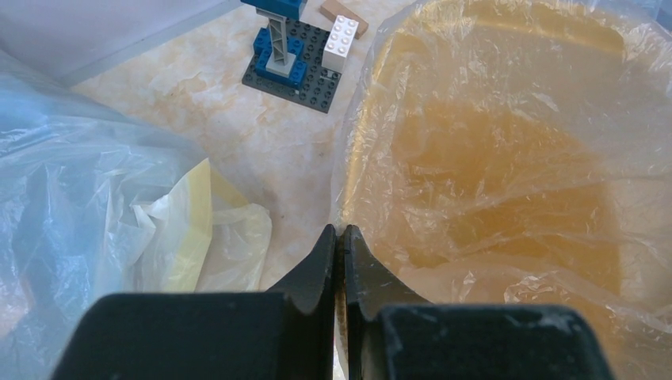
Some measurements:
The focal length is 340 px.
In this wrist-cam shot, is the trash bag at (502, 181) on the left or the right side of the fingers? Answer: right
After going 0.1 meters forward, am I still short of the trash bag at (502, 181)? Reply YES or NO. Answer: NO
